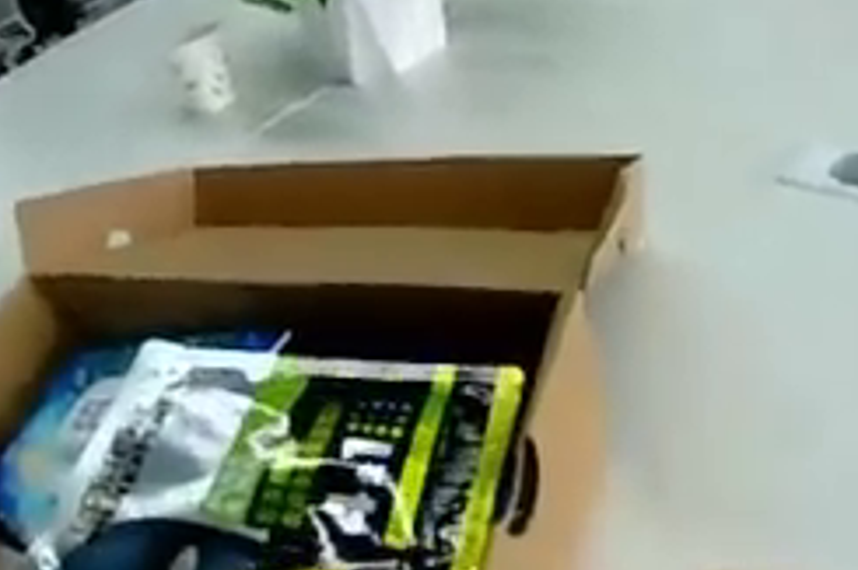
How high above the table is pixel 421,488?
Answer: It's 2.6 inches up.
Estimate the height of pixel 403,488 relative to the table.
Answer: Its height is 2.6 inches.
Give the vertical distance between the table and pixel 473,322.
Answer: Its height is 3.1 inches.
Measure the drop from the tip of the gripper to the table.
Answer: The drop is 4.8 inches.
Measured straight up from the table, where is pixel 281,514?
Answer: It's 2.7 inches up.
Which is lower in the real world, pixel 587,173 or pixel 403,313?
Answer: Pixel 587,173 is lower.
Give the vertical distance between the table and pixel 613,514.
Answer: It's 0.0 inches up.
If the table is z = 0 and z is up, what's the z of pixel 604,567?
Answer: Its height is 0.0 inches.
